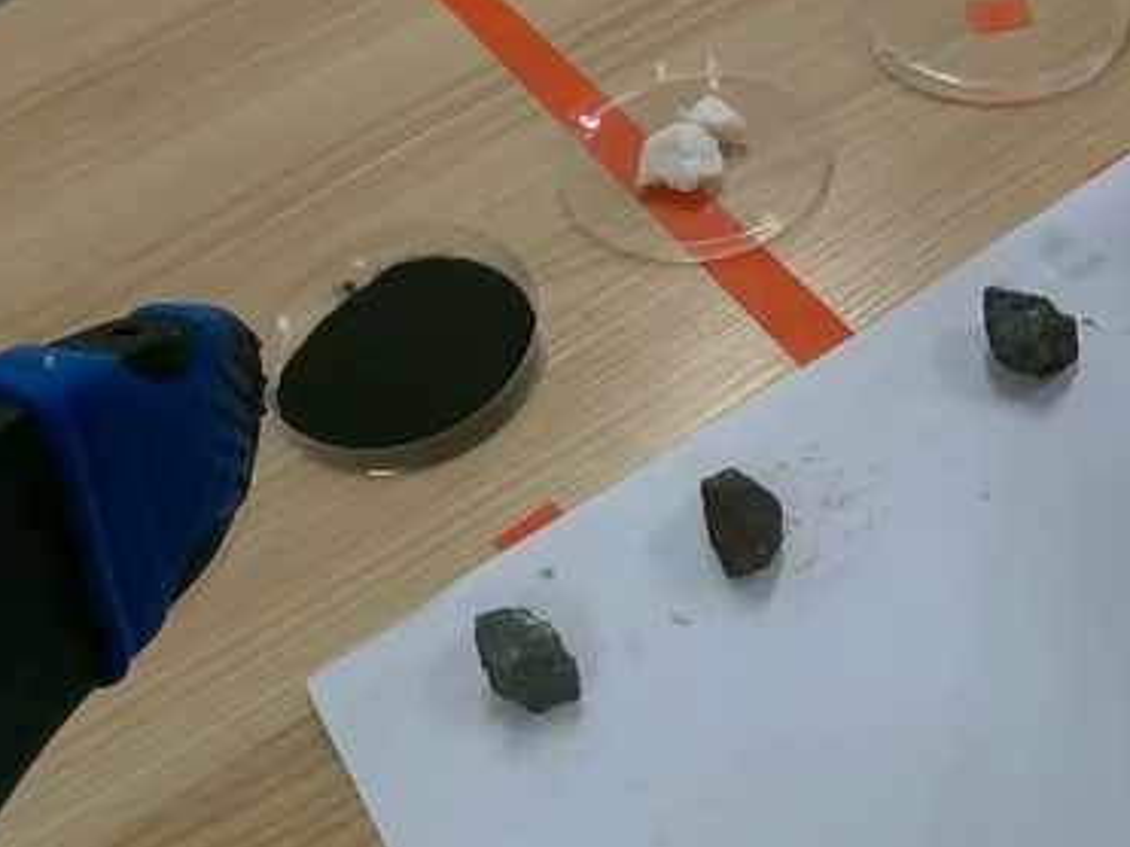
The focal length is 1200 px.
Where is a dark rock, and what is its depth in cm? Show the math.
Position in the image: (522, 653)
Opposite edges: (509, 610), (546, 710)
Size in the image = √((546 - 509)² + (710 - 610)²) = 107 px
Real size ≈ 2.6 cm
Depth = focal length × real size / size in the image = 1200 × 2.6 / 107 = 29.2 cm
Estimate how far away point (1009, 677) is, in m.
0.282
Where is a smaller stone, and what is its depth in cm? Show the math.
Position in the image: (1037, 342)
Opposite edges: (985, 332), (1076, 332)
Size in the image = 1076 - 985 = 91 px
Real size ≈ 2.4 cm
Depth = focal length × real size / size in the image = 1200 × 2.4 / 91 = 31.6 cm
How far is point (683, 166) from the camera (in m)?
0.386
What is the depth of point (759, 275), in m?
0.369
